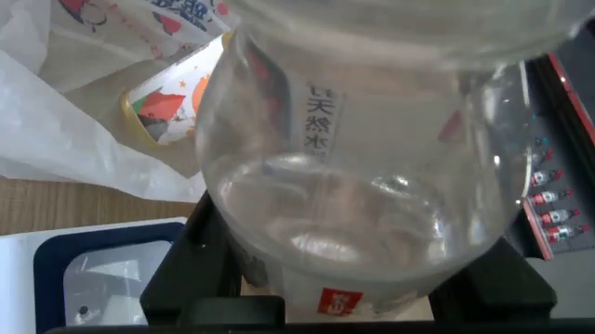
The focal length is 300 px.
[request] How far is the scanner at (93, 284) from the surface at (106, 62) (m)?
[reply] 0.203 m.
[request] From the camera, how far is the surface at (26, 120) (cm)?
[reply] 13.7 cm.
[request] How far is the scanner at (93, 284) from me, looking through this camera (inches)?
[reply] 6.3 in.
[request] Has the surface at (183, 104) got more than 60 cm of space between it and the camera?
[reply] No.
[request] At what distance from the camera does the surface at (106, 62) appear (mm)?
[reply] 272 mm.
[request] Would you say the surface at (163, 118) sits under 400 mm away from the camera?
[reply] Yes.
